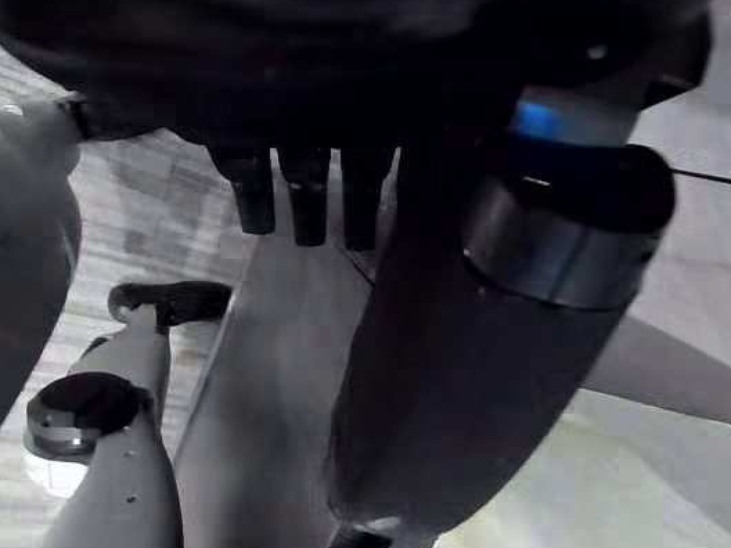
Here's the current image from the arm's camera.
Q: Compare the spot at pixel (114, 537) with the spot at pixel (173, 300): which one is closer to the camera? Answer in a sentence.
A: Between the spot at pixel (173, 300) and the spot at pixel (114, 537), the nearer to the camera turns out to be the spot at pixel (114, 537).
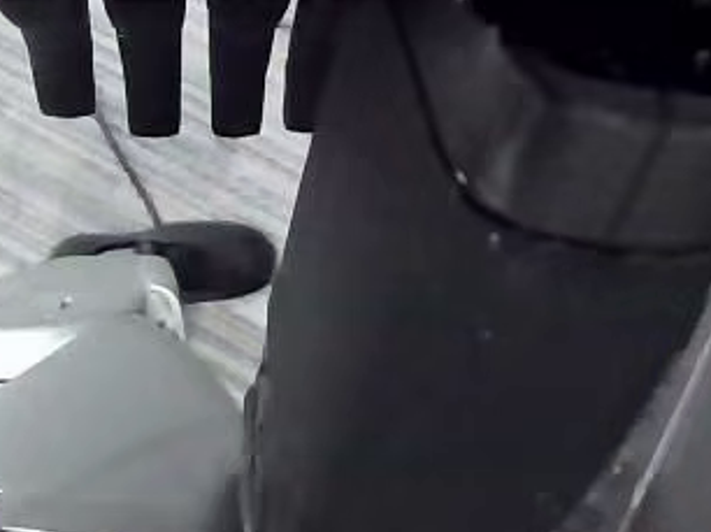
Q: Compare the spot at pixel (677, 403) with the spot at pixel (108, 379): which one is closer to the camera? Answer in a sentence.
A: Between the spot at pixel (108, 379) and the spot at pixel (677, 403), the nearer to the camera turns out to be the spot at pixel (108, 379).
